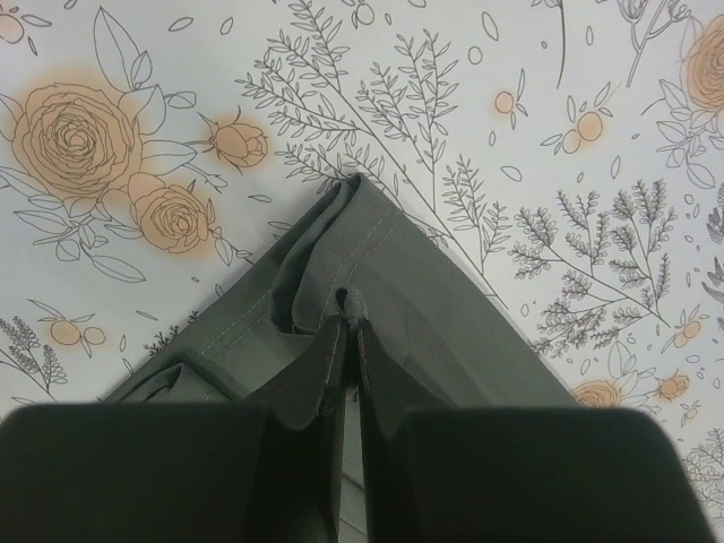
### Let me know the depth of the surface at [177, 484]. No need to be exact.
Approx. 3 cm

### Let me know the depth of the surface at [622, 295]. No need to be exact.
Approx. 23 cm

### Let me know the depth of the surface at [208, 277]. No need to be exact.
Approx. 18 cm

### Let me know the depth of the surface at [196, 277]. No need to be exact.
Approx. 18 cm

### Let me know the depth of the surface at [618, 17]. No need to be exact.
Approx. 17 cm

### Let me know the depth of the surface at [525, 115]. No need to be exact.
Approx. 18 cm

